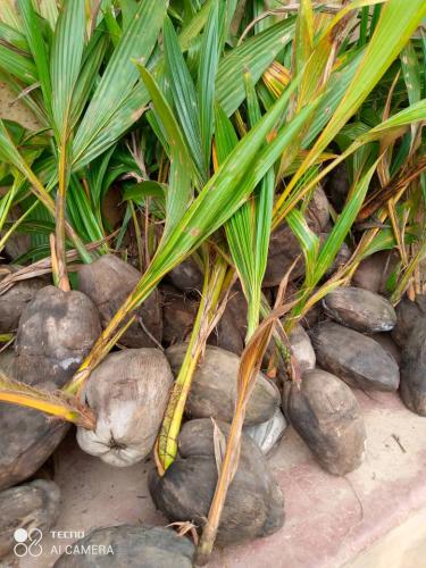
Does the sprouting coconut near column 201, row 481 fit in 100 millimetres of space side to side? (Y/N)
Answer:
N.
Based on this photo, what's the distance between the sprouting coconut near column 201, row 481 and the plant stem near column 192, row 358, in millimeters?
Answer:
My estimate is 187 millimetres.
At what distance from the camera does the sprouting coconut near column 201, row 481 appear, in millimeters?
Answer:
I'd say 1035 millimetres.
